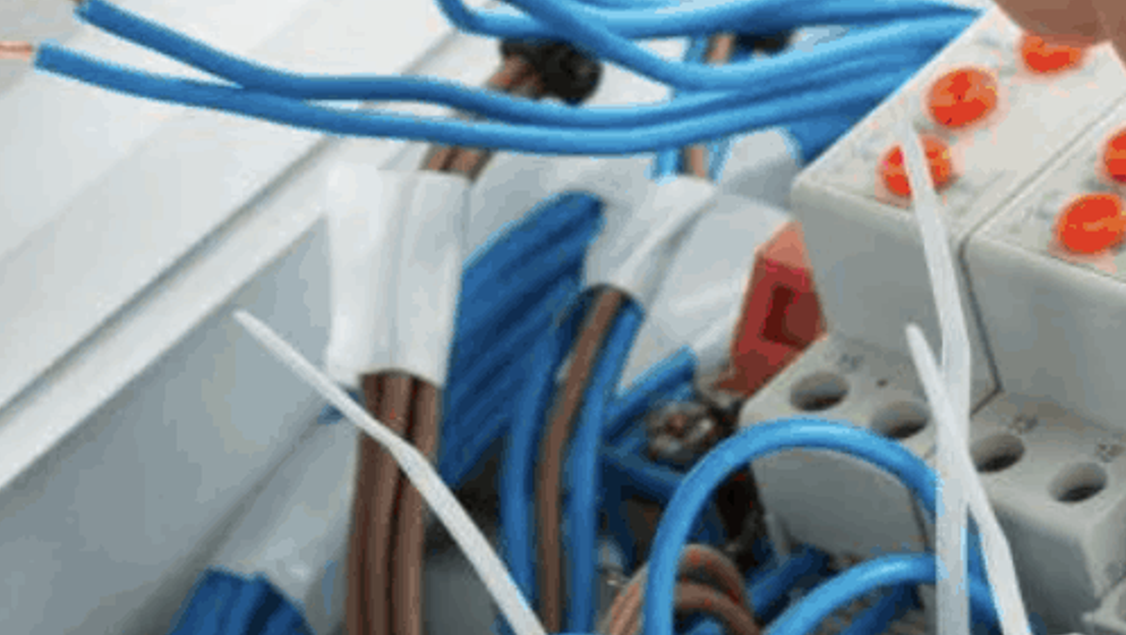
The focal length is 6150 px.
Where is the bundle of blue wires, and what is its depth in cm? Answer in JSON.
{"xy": [576, 17], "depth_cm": 68.4}
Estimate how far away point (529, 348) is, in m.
0.703
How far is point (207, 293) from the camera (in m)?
0.684
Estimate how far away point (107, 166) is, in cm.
69.4
